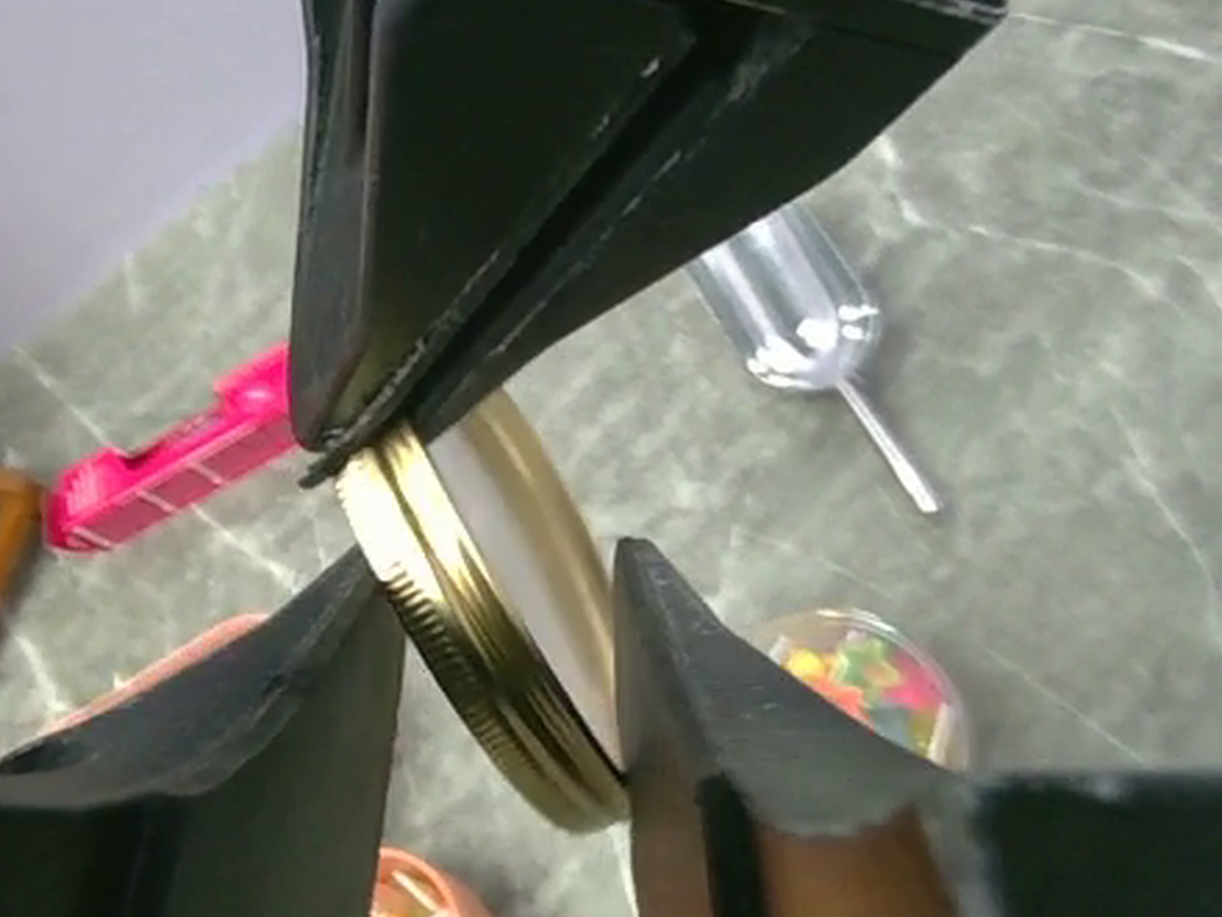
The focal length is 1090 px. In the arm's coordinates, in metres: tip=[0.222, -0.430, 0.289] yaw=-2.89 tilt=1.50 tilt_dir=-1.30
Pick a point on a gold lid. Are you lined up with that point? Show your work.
Gold lid: at (467, 523)
Where the gripper would land if lowered vertically: (511, 561)
Error right in the picture ~ 0.001 m
Error up in the picture ~ -0.004 m
Picture right, in the arm's axes = (cos(yaw), sin(yaw)) = (cos(-2.89), sin(-2.89)) = (-0.969, -0.249)
Picture up, in the arm's axes = (-sin(yaw), cos(yaw)) = (0.249, -0.969)
Move = error right * picture right + error up * picture up = 0.001 * (-0.969, -0.249) + (-0.004) * (0.249, -0.969) = (-0.002, 0.004) m
Target = tip + move = (0.222, -0.430) + (-0.002, 0.004) = (0.220, -0.426) m
Distance to move = sqrt((-0.002)**2 + 0.004**2) = 0.004 m
Lined up (within 0.02 m)? 0.004 < 0.02, so yes
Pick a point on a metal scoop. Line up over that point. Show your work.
Metal scoop: at (790, 301)
Where the gripper would land if lowered vertically: (511, 561)
Error right in the picture ~ 0.030 m
Error up in the picture ~ 0.263 m
Picture right, in the arm's axes = (cos(yaw), sin(yaw)) = (cos(-2.89), sin(-2.89)) = (-0.969, -0.249)
Picture up, in the arm's axes = (-sin(yaw), cos(yaw)) = (0.249, -0.969)
Move = error right * picture right + error up * picture up = 0.030 * (-0.969, -0.249) + 0.263 * (0.249, -0.969) = (0.036, -0.262) m
Target = tip + move = (0.222, -0.430) + (0.036, -0.262) = (0.258, -0.692) m
Distance to move = sqrt(0.036**2 + (-0.262)**2) = 0.264 m
Lined up before the move (within 0.02 m)? 0.264 >= 0.02, so no
